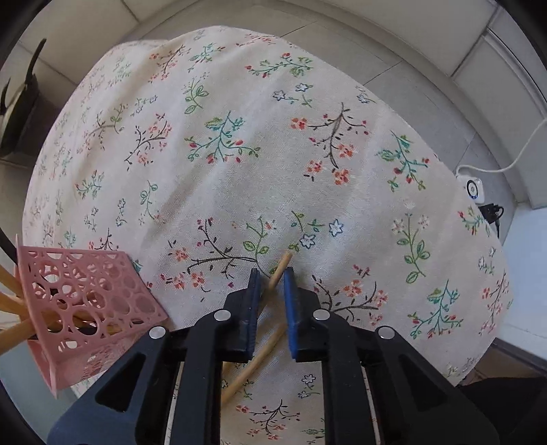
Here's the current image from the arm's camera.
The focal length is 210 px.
[INFO] camera range to point <152, 320>: 0.112 meters
[INFO] distant one of point <378, 332>, point <118, 299>: Point <118, 299>
[INFO] point <368, 208> range from camera: 0.118 meters
[INFO] point <251, 174> distance from viewpoint: 0.129 meters
[INFO] point <353, 338> depth (from camera): 0.065 meters
[INFO] point <187, 223> distance from lens: 0.132 meters
[INFO] straight-line distance point <187, 223> to point <368, 208>: 0.115 meters
